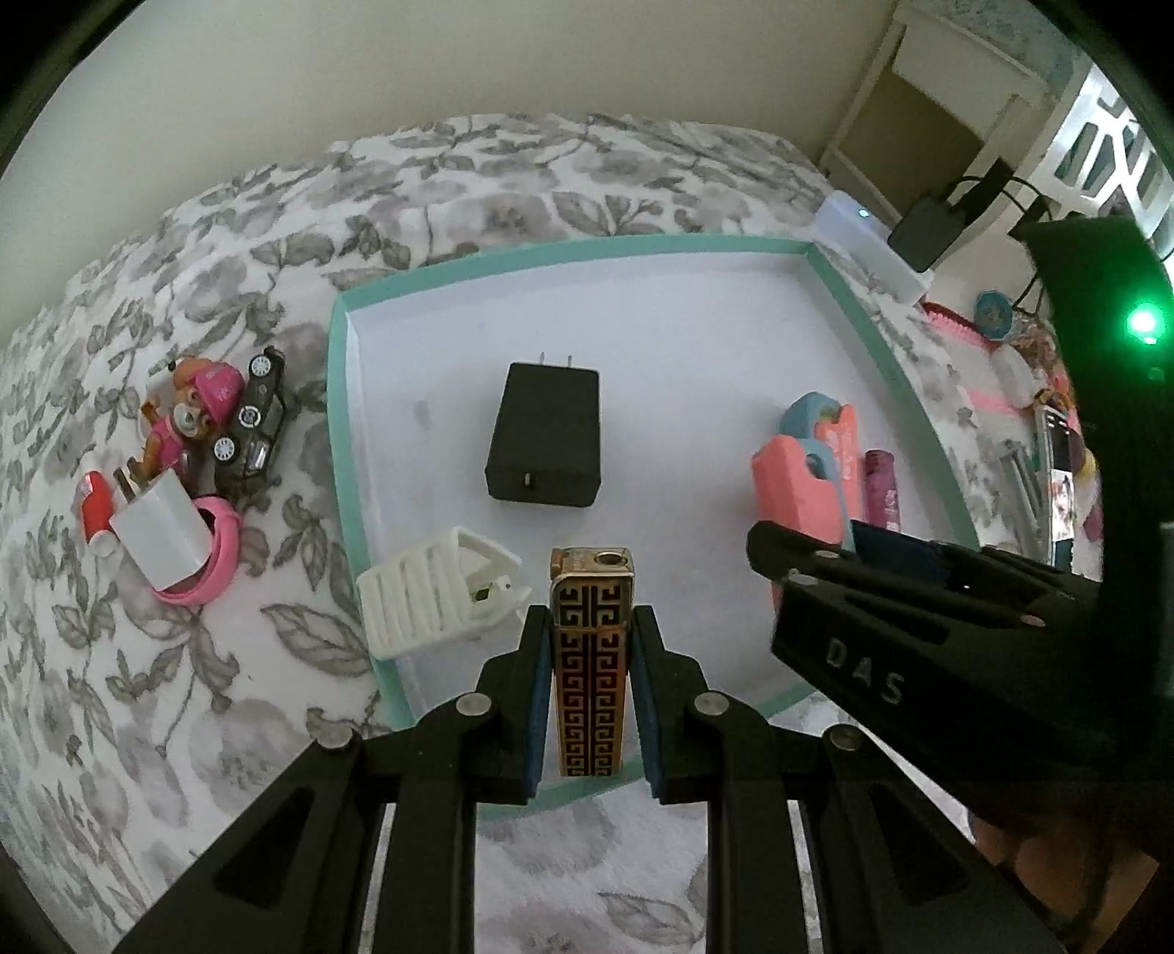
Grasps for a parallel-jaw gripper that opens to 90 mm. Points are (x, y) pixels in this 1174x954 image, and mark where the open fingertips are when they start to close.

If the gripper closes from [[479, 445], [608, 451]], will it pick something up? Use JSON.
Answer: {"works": true}

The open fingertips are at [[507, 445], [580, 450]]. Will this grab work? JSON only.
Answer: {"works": false, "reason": "too_narrow"}

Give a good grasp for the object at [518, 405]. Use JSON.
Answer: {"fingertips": [[471, 440], [616, 450]]}

